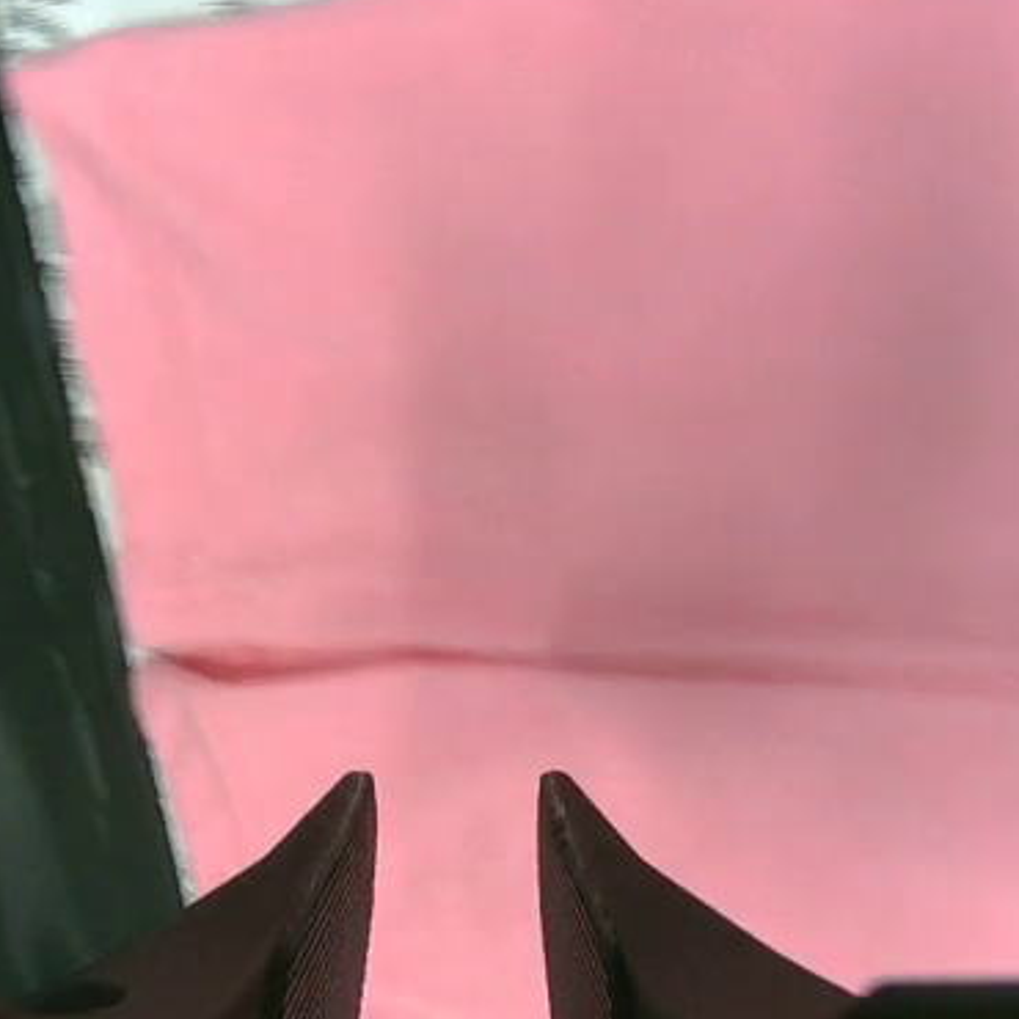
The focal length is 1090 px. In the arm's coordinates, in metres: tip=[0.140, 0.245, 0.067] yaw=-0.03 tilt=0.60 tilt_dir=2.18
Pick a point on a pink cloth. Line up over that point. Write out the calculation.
Pink cloth: pixel (739, 345)
Where the gripper would land: (575, 649)
Gap right in the picture ≈ 0.024 m
Gap up in the picture ≈ 0.055 m
Picture right, in the arm's axes = (cos(yaw), sin(yaw)) = (cos(-0.03), sin(-0.03)) = (1.000, -0.030)
Picture up, in the arm's axes = (-sin(yaw), cos(yaw)) = (0.030, 1.000)
Move = gap right × picture right + gap up × picture up = 0.024 × (1.000, -0.030) + 0.055 × (0.030, 1.000) = (0.026, 0.054) m
Goal = tip + move = (0.140, 0.245) + (0.026, 0.054) = (0.166, 0.299) m
Length of the move = √(0.026² + 0.054²) = 0.060 m
Lined up already (within 0.02 m)? 0.060 ≥ 0.02, so no
